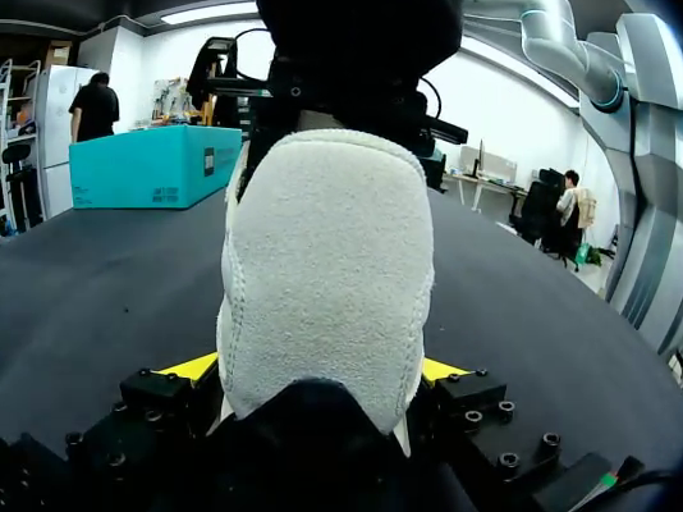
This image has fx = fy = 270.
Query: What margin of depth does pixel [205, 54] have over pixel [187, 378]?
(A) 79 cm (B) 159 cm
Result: B
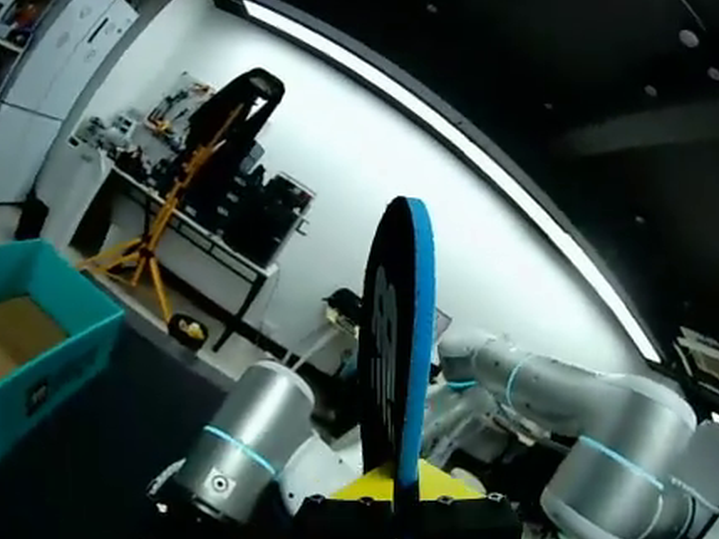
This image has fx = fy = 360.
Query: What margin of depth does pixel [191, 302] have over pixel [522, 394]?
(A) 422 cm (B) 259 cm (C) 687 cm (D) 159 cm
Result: B
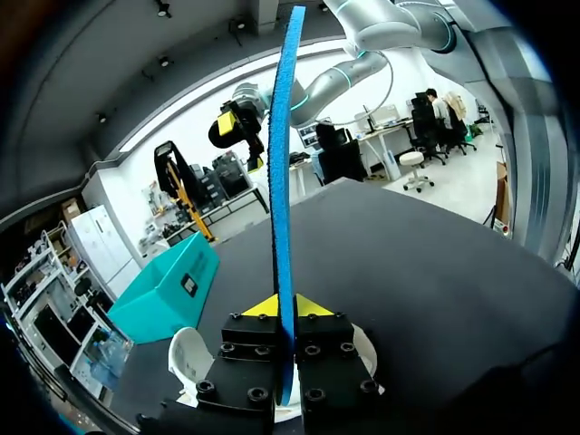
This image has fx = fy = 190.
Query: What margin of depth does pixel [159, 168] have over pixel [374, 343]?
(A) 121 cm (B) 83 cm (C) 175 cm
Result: C
